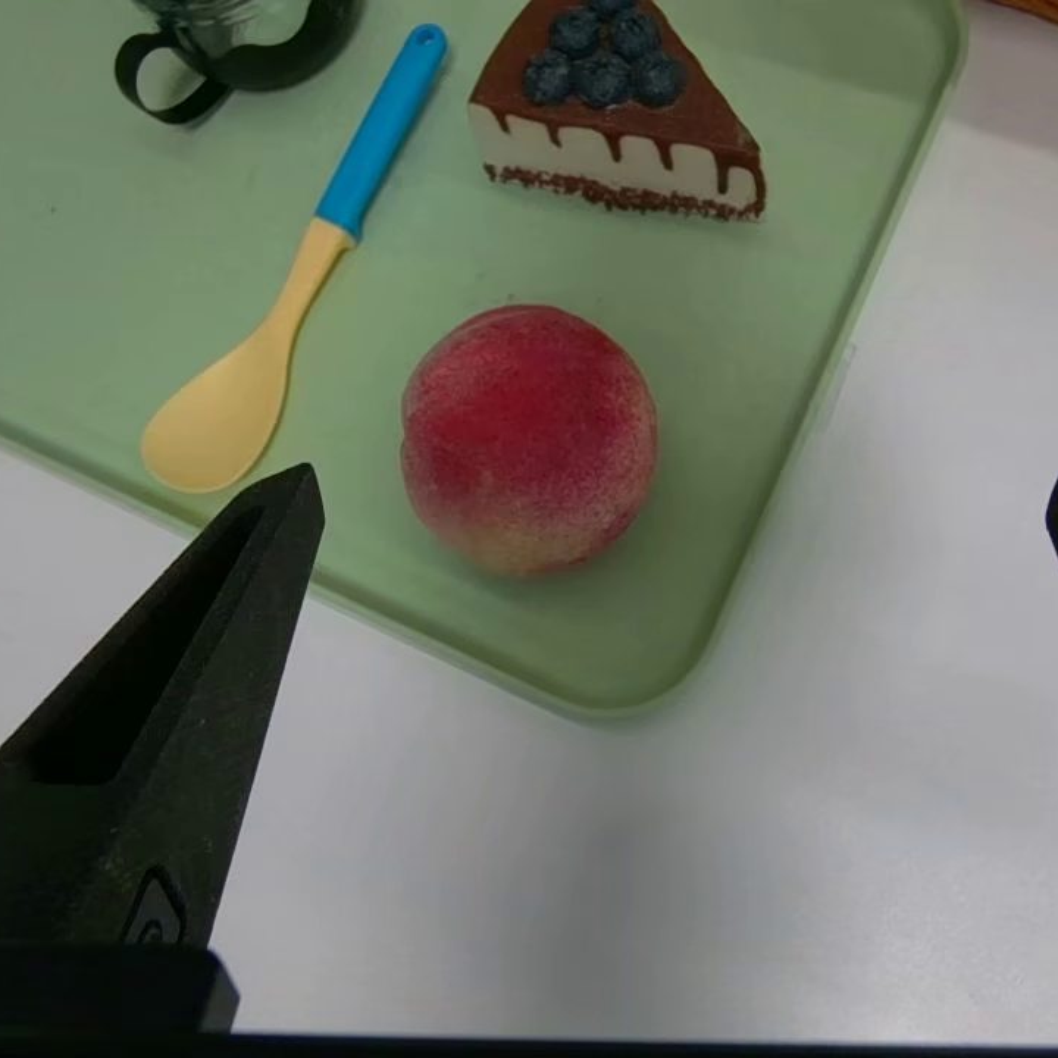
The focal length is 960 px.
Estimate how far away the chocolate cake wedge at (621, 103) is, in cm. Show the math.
Physical size ≈ 8.0 cm
Endpoints: (473, 89), (736, 115)
Size in pixels = √((736 − 473)² + (115 − 89)²) = 264 px
Depth = focal length × physical size / size in pixels = 960 × 8.0 / 264 = 29.1 cm
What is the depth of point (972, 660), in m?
0.278
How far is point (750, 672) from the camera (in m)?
0.287
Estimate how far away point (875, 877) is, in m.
0.270
